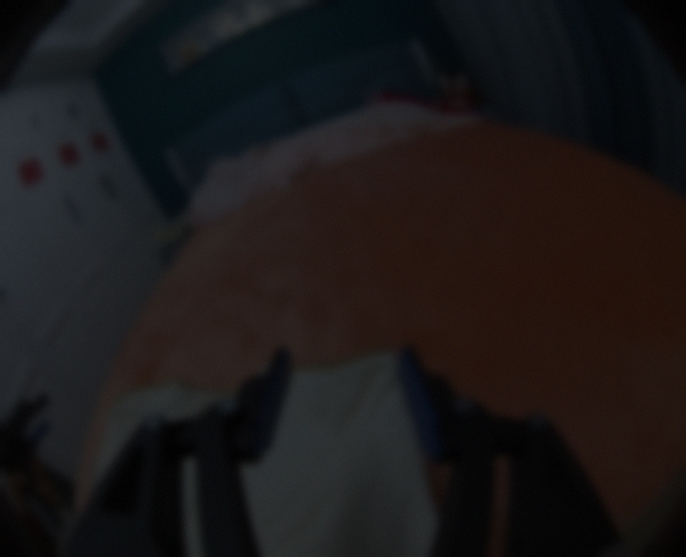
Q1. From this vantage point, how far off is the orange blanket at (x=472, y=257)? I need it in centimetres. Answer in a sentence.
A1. The orange blanket at (x=472, y=257) appears at a camera distance of 37 cm.

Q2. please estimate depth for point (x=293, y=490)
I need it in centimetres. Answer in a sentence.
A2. The range from the camera to point (x=293, y=490) is 20 cm.

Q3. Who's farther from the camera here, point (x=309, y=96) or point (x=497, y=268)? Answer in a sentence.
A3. Of point (x=309, y=96) and point (x=497, y=268), the more distant from the viewpoint is point (x=309, y=96).

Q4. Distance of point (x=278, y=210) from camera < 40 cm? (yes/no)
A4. no

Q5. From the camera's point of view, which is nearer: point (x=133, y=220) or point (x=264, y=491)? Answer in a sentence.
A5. In the depth comparison of point (x=133, y=220) and point (x=264, y=491), the closer one is point (x=264, y=491).

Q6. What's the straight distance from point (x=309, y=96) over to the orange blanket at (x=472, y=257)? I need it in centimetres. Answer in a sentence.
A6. The 3D distance between point (x=309, y=96) and the orange blanket at (x=472, y=257) comes to 160 cm.

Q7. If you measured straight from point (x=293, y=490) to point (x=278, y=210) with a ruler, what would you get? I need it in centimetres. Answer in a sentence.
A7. Measured point to point, point (x=293, y=490) and point (x=278, y=210) are 93 cm apart.

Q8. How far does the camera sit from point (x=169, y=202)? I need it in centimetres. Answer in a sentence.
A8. The distance from the camera to point (x=169, y=202) is 175 cm.

